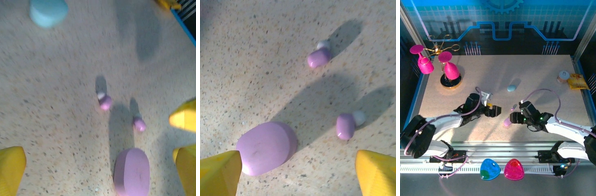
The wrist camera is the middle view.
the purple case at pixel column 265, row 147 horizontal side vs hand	left
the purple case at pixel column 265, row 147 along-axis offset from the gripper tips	3.6 cm
